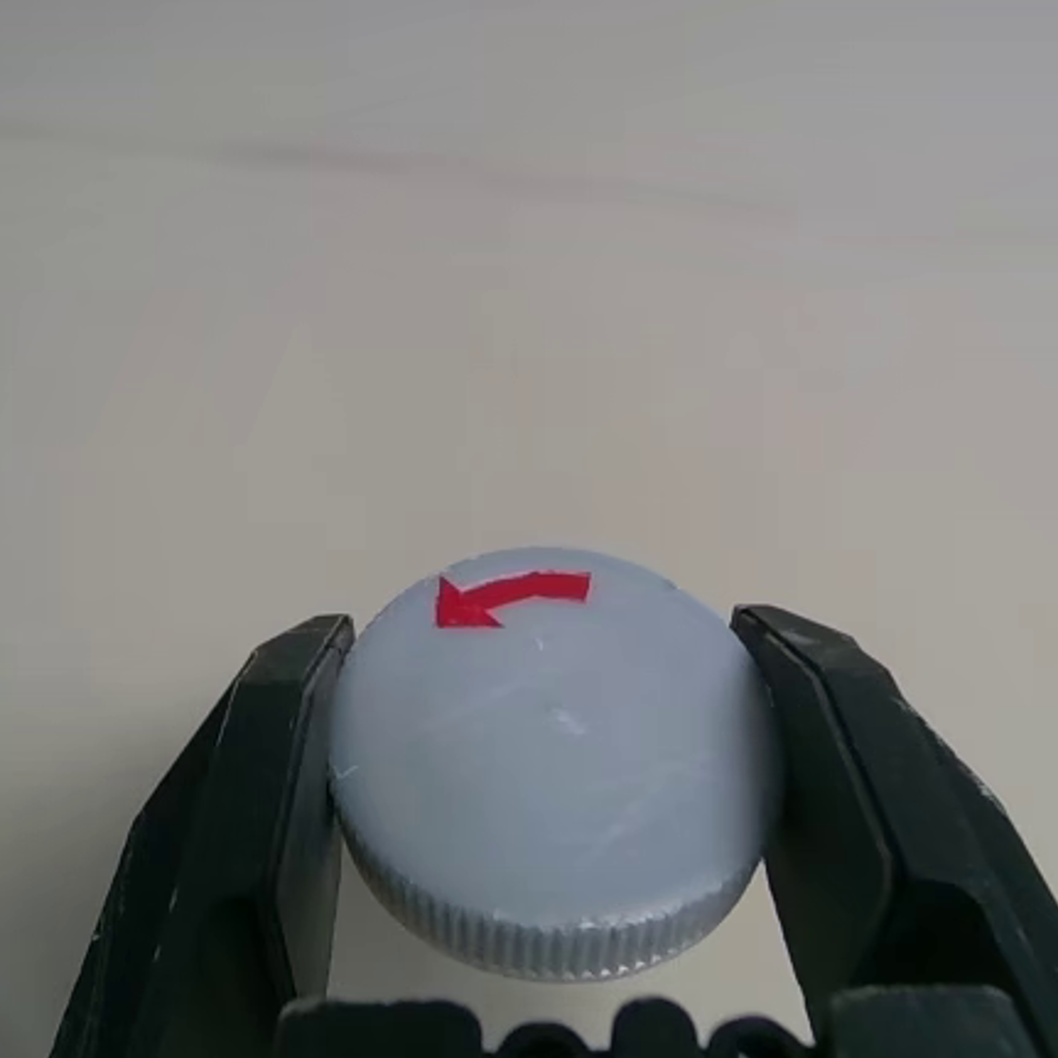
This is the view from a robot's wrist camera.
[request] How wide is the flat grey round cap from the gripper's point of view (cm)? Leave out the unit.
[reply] 4.7
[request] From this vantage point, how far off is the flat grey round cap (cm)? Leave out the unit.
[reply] 10.3
